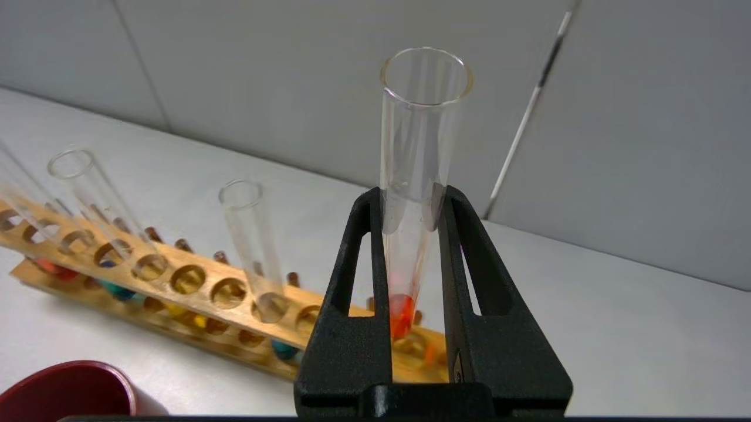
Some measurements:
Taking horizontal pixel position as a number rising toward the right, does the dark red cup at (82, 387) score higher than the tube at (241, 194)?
No.
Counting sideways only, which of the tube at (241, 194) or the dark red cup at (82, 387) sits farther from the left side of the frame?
The tube.
